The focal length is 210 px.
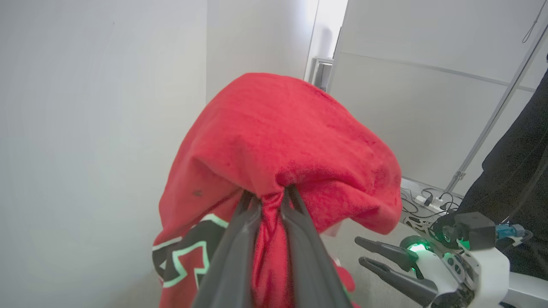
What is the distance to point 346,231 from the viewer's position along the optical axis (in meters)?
0.510

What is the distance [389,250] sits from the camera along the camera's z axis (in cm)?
29.4

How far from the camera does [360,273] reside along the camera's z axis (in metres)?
0.401

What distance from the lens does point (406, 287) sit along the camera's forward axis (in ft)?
0.766

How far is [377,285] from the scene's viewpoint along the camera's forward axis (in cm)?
38.6
